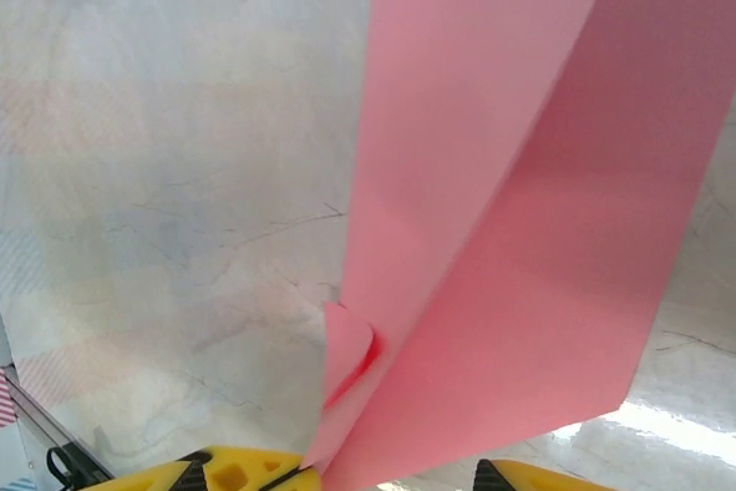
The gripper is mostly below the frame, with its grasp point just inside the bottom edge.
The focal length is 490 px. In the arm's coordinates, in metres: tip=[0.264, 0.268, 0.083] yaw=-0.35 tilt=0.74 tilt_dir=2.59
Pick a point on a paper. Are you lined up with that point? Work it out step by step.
Paper: at (521, 348)
Spot straight below the gripper: (505, 357)
Error right in the image ≈ 0.004 m
Error up in the image ≈ 0.005 m
Image right, in the arm's axes = (cos(yaw), sin(yaw)) = (cos(-0.35), sin(-0.35)) = (0.939, -0.343)
Image up, in the arm's axes = (-sin(yaw), cos(yaw)) = (0.343, 0.939)
Move = error right · image right + error up · image up = 0.004 · (0.939, -0.343) + 0.005 · (0.343, 0.939) = (0.005, 0.003) m
New position = tip + move = (0.264, 0.268) + (0.005, 0.003) = (0.269, 0.271) m
Distance to move = √(0.005² + 0.003²) = 0.006 m
Lined up (within 0.02 m)? 0.006 < 0.02, so yes
